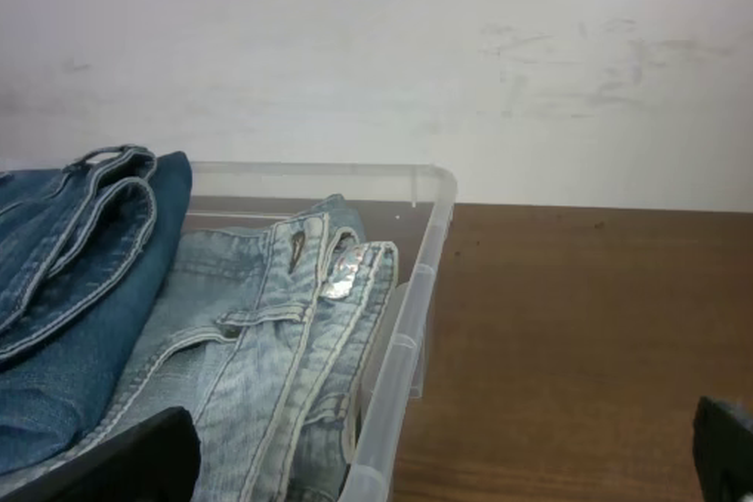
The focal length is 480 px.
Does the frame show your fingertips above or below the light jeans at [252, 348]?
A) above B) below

B

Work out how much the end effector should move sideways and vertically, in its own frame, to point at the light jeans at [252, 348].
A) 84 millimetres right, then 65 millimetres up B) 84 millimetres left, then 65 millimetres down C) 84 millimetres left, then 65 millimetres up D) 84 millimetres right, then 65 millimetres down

B

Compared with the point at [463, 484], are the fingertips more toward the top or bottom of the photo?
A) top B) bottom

A

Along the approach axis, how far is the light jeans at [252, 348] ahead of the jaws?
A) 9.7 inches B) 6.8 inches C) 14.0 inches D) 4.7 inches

D

